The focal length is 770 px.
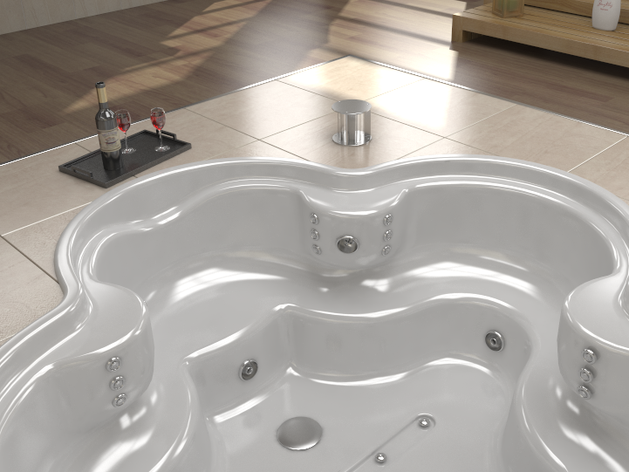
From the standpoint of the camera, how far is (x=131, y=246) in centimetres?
258

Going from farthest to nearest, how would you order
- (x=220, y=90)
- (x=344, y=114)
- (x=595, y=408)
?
(x=220, y=90) → (x=344, y=114) → (x=595, y=408)

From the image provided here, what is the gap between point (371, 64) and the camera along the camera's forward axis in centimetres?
372

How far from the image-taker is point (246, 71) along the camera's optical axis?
367cm

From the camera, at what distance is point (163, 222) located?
8.80 feet

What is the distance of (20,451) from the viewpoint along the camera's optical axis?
1826mm

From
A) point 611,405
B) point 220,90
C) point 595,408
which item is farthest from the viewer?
point 220,90

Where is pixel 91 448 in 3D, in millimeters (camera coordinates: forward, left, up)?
(2077, 581, -554)

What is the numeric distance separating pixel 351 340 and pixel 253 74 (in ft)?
5.05

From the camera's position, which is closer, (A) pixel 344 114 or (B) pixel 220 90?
(A) pixel 344 114

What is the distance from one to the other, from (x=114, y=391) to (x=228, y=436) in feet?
1.93

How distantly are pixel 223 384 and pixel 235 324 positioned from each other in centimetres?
19

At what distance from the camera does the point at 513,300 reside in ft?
8.73

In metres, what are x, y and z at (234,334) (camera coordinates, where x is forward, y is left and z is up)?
(2.56, 0.26, -0.32)

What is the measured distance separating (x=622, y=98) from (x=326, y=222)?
154cm

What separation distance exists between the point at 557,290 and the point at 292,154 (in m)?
1.05

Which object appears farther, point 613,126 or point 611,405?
point 613,126

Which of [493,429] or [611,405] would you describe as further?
[493,429]

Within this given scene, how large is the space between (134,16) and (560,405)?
3.51 metres

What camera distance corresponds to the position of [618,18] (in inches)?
141

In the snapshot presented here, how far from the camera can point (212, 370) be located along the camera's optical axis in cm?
252

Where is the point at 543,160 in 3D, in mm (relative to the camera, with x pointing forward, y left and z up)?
(2717, -816, 271)

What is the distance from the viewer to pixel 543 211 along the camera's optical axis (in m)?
2.61
